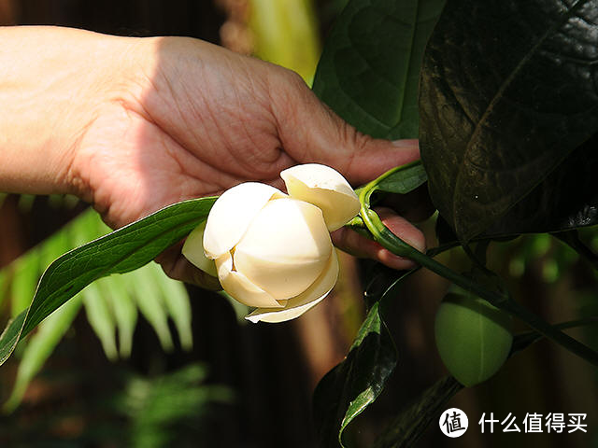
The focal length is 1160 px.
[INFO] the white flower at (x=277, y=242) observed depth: 0.456 m
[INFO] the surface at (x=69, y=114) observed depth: 0.649 m
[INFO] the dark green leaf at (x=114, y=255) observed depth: 0.465 m
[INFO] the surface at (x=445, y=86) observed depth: 0.430 m
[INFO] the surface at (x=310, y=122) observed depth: 0.598 m
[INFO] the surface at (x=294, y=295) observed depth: 0.473 m
